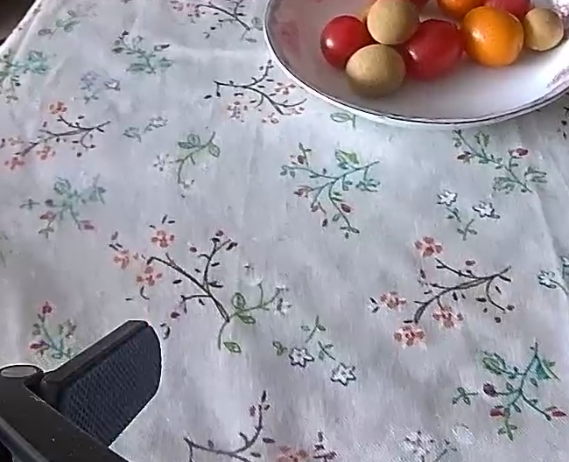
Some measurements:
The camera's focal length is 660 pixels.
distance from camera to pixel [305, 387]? 25.2 centimetres
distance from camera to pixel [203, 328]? 27.2 centimetres
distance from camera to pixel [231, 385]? 25.5 centimetres
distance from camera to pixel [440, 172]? 31.2 centimetres
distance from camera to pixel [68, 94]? 37.0 centimetres
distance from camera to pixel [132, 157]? 33.4 centimetres
